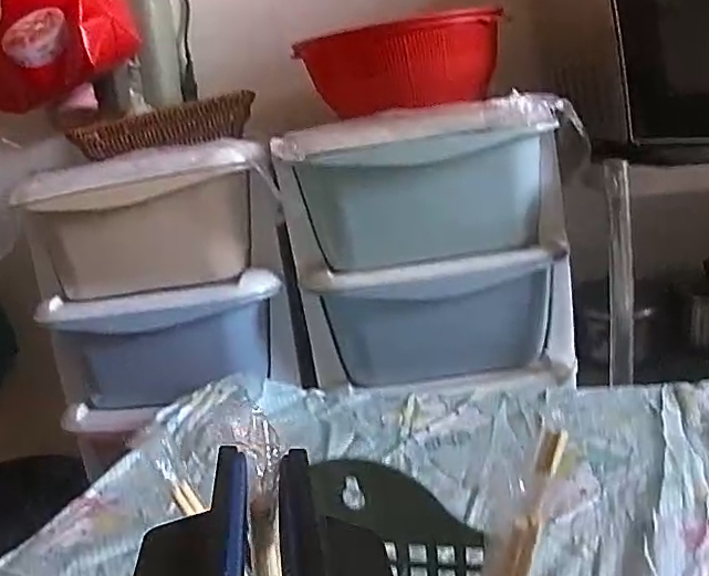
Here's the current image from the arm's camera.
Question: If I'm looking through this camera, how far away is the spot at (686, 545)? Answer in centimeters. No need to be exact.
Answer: 42 centimeters

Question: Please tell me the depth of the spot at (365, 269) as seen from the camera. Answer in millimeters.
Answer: 827 millimeters

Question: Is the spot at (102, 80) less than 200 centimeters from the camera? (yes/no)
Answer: yes

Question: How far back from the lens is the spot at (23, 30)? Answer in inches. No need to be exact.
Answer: 34 inches

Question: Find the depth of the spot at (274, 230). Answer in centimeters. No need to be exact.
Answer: 88 centimeters

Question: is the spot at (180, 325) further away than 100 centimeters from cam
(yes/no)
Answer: no

